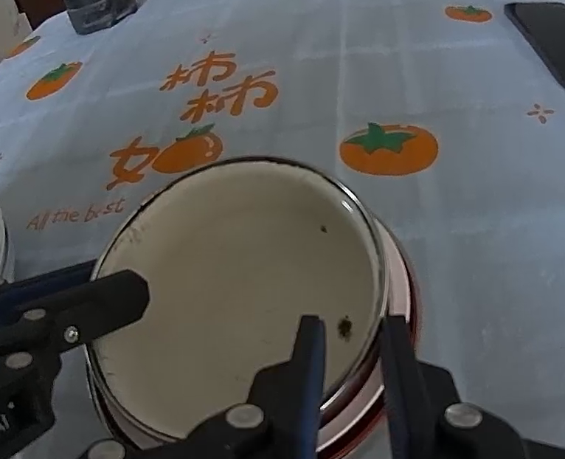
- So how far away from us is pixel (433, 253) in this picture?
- About 22.3 cm.
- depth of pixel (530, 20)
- 35.3 cm, roughly.
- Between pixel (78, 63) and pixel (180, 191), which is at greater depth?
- Looks like pixel (78, 63).
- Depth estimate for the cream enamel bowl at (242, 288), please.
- It's roughly 17.6 cm from the lens.
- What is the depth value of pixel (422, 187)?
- That's 25.5 cm.
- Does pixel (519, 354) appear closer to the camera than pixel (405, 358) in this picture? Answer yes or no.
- no
